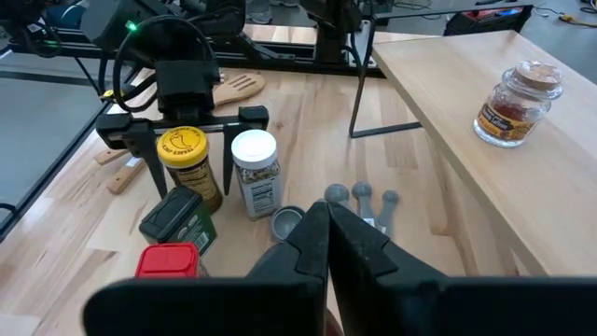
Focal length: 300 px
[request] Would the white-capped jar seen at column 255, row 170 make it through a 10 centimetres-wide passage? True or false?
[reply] true
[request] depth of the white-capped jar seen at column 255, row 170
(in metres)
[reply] It's 0.301 metres away.
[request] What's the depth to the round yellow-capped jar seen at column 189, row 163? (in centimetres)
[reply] Depth: 29.1 centimetres.
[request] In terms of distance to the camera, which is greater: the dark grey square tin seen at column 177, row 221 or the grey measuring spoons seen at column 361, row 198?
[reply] The grey measuring spoons, by depth.
